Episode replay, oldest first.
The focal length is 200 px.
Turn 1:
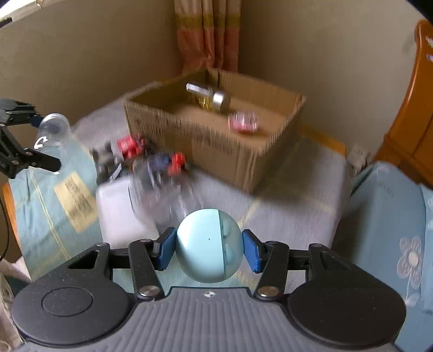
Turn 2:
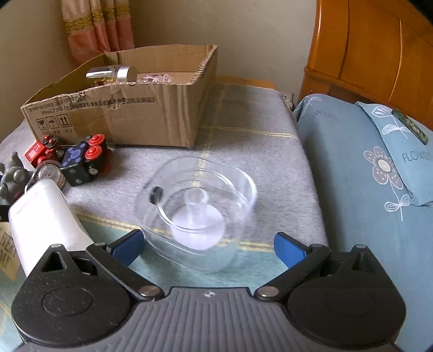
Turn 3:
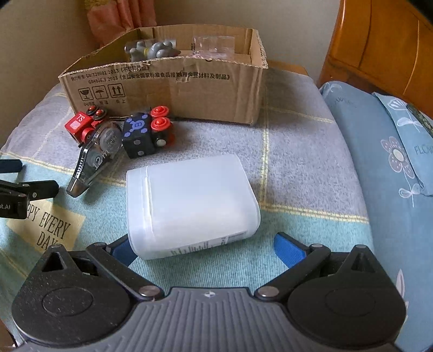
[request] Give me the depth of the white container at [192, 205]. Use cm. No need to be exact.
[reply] Estimated at 11 cm.
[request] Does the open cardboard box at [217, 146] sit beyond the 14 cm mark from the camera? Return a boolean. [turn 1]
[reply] True
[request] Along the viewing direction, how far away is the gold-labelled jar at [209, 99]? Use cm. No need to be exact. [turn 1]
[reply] Maybe 38 cm.
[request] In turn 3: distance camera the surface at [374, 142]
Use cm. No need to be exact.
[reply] That's 39 cm.
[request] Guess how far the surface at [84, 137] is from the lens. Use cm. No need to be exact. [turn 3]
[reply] Roughly 19 cm from the viewpoint.
